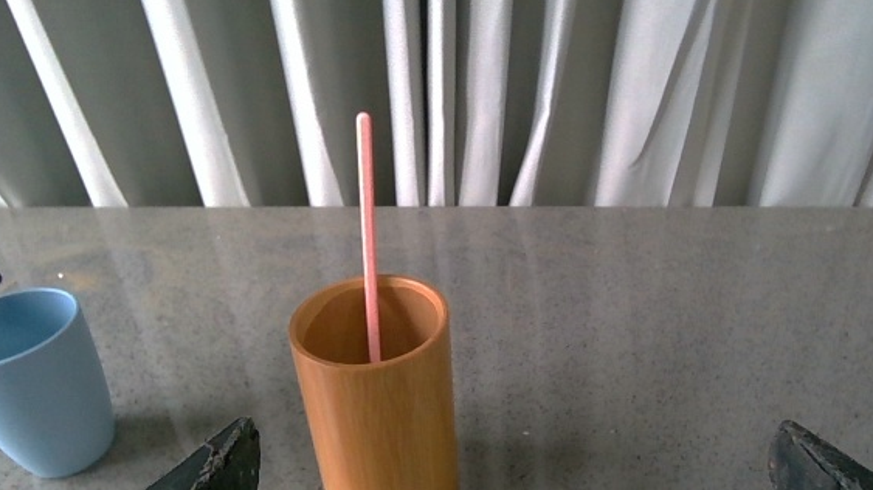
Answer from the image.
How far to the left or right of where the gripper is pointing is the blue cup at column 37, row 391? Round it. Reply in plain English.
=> Close to 0.25 m to the left.
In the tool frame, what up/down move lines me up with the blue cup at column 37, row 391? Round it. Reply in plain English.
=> Go 0.15 m down.
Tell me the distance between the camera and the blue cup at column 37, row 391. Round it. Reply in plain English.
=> Somewhere near 0.35 m.
